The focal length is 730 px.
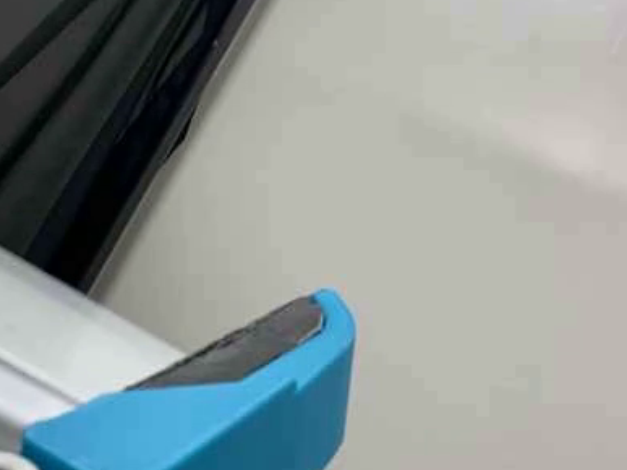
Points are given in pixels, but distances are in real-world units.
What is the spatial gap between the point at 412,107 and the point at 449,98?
0.03 metres

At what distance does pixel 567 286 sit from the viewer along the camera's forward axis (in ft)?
1.59

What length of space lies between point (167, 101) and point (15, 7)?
12.9cm

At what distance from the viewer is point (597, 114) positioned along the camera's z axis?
50.1cm

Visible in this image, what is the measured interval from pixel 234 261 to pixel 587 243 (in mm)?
240

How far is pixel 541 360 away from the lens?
1.574ft

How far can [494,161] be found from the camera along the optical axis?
20.13 inches

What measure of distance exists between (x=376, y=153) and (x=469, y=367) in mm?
161

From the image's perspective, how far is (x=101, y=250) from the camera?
1.805 ft

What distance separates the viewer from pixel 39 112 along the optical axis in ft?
1.63

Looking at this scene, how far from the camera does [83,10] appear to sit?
1.561 feet

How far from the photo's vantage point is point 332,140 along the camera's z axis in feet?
1.79

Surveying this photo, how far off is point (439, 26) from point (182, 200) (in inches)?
9.15

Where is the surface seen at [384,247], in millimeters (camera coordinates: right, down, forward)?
(50, 8, 519)

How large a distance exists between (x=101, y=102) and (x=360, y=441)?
0.983ft

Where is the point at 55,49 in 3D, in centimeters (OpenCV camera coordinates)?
(-17.3, -12.5, 47.8)

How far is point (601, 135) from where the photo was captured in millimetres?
498

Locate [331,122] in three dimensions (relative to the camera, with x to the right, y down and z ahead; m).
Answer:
(0.013, -0.084, 0.548)
